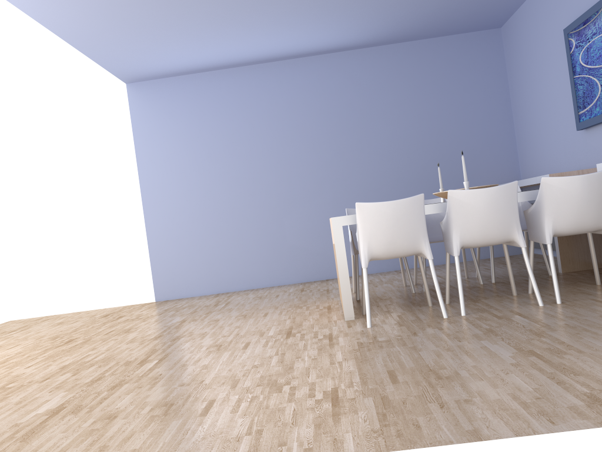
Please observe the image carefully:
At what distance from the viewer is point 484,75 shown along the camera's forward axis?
6.21 meters

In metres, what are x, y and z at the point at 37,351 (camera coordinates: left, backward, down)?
(2.05, -4.05, 0.97)

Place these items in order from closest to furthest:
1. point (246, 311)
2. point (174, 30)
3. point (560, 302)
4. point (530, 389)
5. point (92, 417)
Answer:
point (530, 389)
point (92, 417)
point (560, 302)
point (246, 311)
point (174, 30)

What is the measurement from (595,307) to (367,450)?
2.08 m

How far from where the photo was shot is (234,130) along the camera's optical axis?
6340 millimetres

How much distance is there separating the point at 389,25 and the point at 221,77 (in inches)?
81.9

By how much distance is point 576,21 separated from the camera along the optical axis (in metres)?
4.37

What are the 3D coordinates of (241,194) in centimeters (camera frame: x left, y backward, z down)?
(72, -634, -38)

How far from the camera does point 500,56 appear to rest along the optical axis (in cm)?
620

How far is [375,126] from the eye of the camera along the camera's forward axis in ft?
20.6

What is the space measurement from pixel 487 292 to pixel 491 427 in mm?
2478

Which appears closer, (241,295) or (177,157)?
(241,295)

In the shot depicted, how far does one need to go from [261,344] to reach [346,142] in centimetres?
360

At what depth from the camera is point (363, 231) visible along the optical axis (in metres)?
3.37

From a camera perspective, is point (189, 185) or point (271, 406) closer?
point (271, 406)

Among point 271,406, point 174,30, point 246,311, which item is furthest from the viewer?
point 174,30

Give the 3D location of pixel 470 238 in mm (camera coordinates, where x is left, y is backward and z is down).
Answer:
(-1087, -3343, 81)

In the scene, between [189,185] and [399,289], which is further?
[189,185]

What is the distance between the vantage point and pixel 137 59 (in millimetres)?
5609

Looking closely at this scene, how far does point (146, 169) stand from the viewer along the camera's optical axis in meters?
6.39

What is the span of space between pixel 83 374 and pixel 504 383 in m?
2.32

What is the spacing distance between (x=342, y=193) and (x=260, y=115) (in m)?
1.38

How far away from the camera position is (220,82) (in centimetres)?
634
